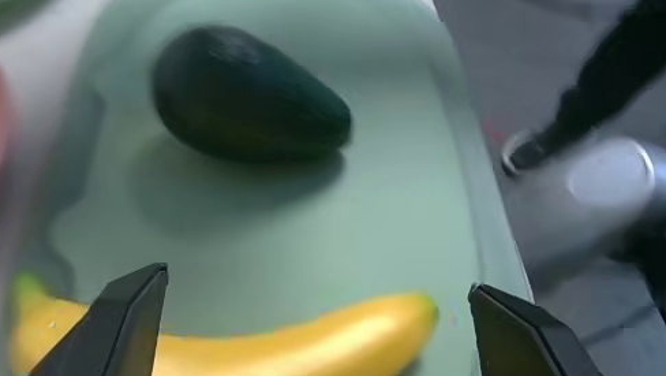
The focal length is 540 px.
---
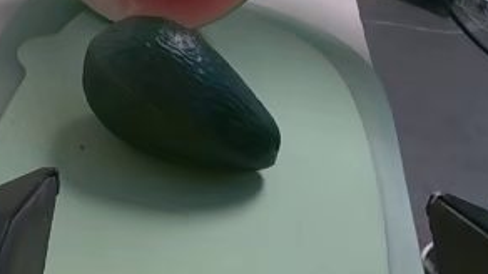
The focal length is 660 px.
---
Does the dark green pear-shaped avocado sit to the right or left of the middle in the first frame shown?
Left
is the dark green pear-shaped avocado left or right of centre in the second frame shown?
Left
